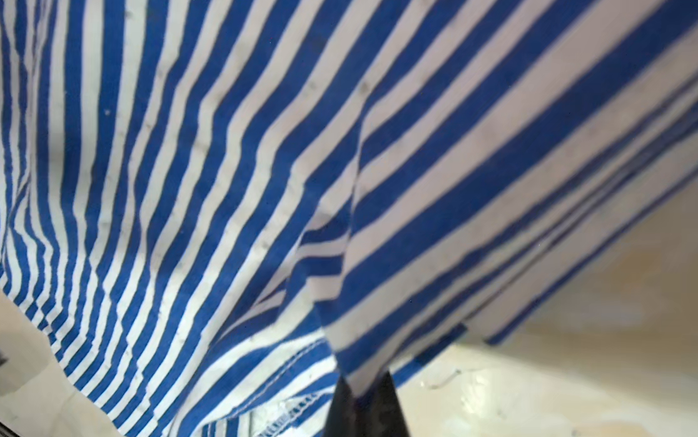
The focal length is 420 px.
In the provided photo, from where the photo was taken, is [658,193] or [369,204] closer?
[658,193]

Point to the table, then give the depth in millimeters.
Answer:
(691, 411), 81 millimeters

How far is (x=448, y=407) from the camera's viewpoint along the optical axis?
0.116 meters

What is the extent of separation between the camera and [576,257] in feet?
0.256

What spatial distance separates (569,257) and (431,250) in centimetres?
2.7

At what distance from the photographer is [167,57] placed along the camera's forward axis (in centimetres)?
10.6

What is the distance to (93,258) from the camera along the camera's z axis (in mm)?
179

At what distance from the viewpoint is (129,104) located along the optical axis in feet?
0.403

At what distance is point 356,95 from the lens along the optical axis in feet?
0.279

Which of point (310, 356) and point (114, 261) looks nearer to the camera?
point (310, 356)

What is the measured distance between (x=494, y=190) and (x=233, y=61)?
0.064 metres

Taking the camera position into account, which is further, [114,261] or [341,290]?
[114,261]

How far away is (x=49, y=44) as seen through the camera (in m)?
0.126

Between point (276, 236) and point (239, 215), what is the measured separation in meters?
0.013

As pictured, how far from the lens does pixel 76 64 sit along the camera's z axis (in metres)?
0.124

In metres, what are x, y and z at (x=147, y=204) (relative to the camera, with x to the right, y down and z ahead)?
(-0.066, -0.005, 0.142)

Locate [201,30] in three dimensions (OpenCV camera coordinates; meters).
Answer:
(-0.035, -0.042, 0.096)
